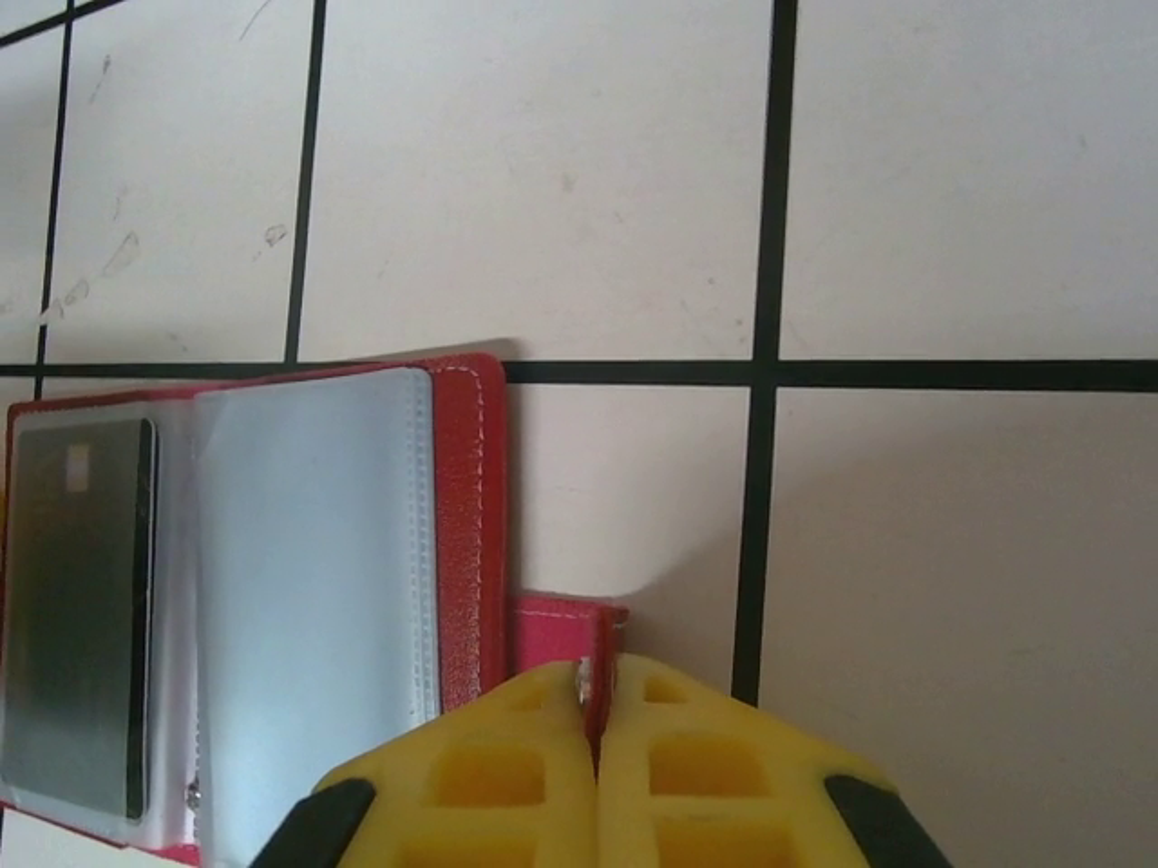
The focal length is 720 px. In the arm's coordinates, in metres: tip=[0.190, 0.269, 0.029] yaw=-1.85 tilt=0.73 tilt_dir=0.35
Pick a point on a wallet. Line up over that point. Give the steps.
Wallet: pixel (256, 568)
Where the gripper would land: (653, 675)
Gap right in the picture ≈ -0.079 m
Gap up in the picture ≈ 0.016 m
Picture right, in the arm's axes = (cos(yaw), sin(yaw)) = (cos(-1.85), sin(-1.85)) = (-0.276, -0.961)
Picture up, in the arm's axes = (-sin(yaw), cos(yaw)) = (0.961, -0.276)
Move = gap right × picture right + gap up × picture up = -0.079 × (-0.276, -0.961) + 0.016 × (0.961, -0.276) = (0.037, 0.072) m
Target = tip + move = (0.190, 0.269) + (0.037, 0.072) = (0.227, 0.341) m
Length of the move = √(0.037² + 0.072²) = 0.081 m
Lined up before moving (within 0.02 m)? 0.081 ≥ 0.02, so no
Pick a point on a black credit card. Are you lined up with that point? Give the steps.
Black credit card: pixel (82, 507)
Where the gripper would land: (653, 675)
Gap right in the picture ≈ -0.136 m
Gap up in the picture ≈ 0.029 m
Picture right, in the arm's axes = (cos(yaw), sin(yaw)) = (cos(-1.85), sin(-1.85)) = (-0.276, -0.961)
Picture up, in the arm's axes = (-sin(yaw), cos(yaw)) = (0.961, -0.276)
Move = gap right × picture right + gap up × picture up = -0.136 × (-0.276, -0.961) + 0.029 × (0.961, -0.276) = (0.065, 0.123) m
Target = tip + move = (0.190, 0.269) + (0.065, 0.123) = (0.255, 0.392) m
Length of the move = √(0.065² + 0.123²) = 0.139 m
Lined up (within 0.02 m)? 0.139 ≥ 0.02, so no
